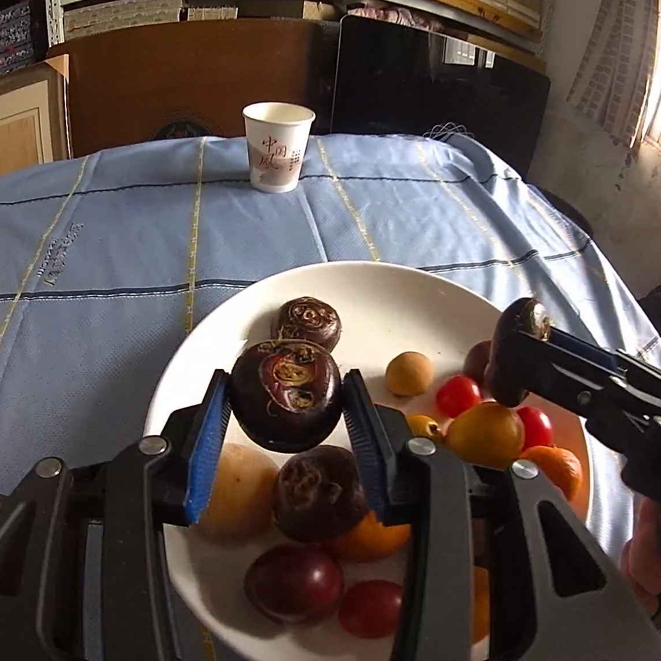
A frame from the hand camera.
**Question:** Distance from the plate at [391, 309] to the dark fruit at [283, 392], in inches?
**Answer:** 6.1 in

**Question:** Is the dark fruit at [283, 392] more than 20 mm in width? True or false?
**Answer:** true

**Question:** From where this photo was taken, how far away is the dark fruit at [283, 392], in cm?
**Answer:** 10.6 cm

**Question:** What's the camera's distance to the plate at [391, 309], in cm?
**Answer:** 24.1 cm

